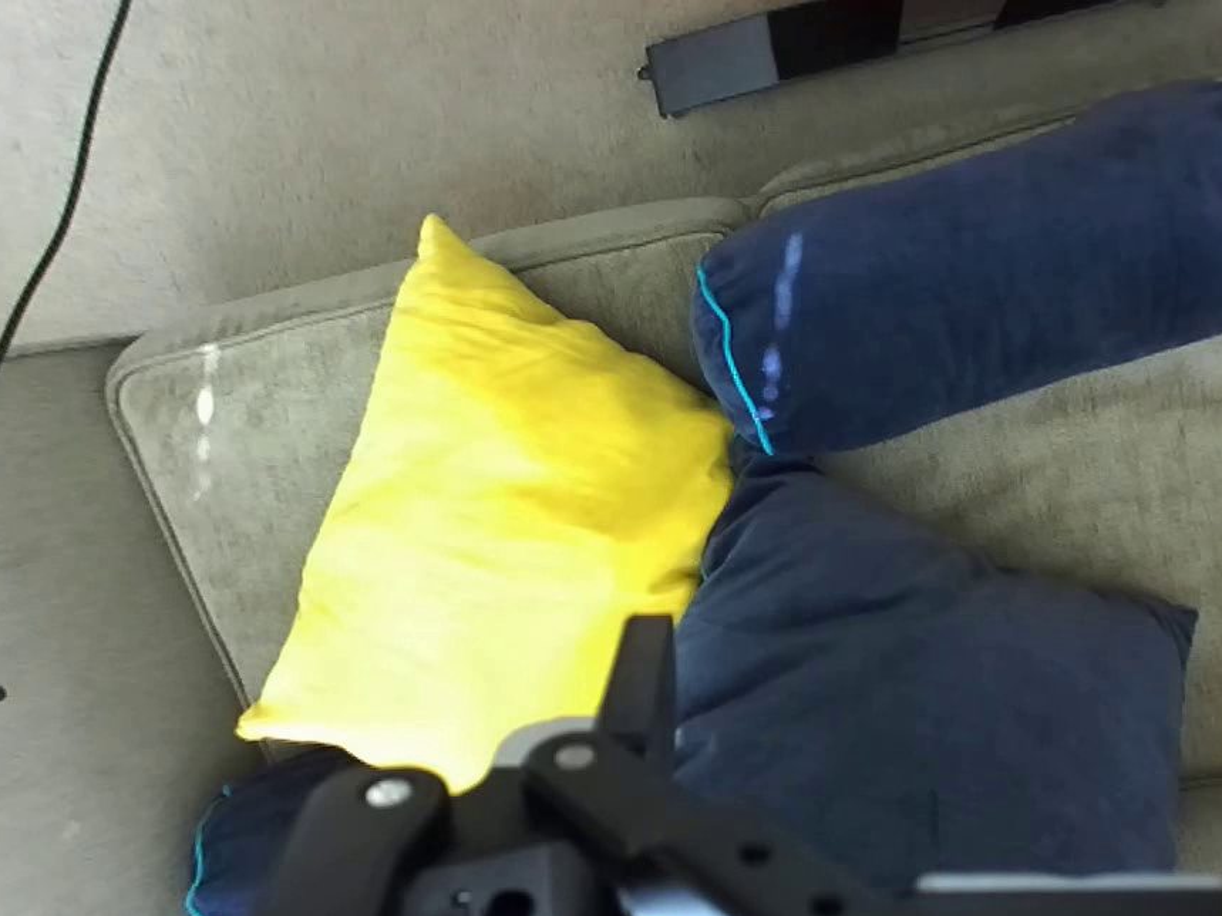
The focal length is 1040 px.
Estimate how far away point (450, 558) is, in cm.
74.6
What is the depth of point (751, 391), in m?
0.706
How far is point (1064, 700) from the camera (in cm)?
69.4
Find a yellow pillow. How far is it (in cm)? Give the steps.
Position in the image: (532, 492)
Opposite edges: (342, 478), (683, 604)
Size in pixels = √((683 - 342)² + (604 - 478)²) = 364 px
Actual size ≈ 28.3 cm
Distance from the camera = focal length · actual size / size in pixels = 1040 · 28.3 / 364 = 80.9 cm
